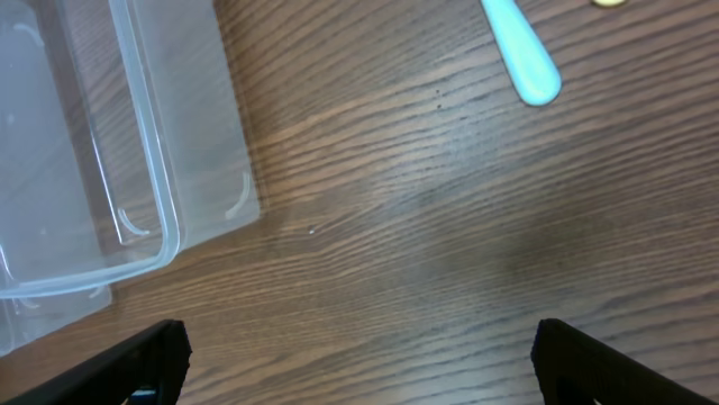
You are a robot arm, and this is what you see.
side shift to align with the pale blue handle:
97 millimetres right.
forward reach from the jaw tips to the pale blue handle:
142 millimetres.
fingers-to-pale blue handle vertical offset, gripper frame:
54 millimetres up.
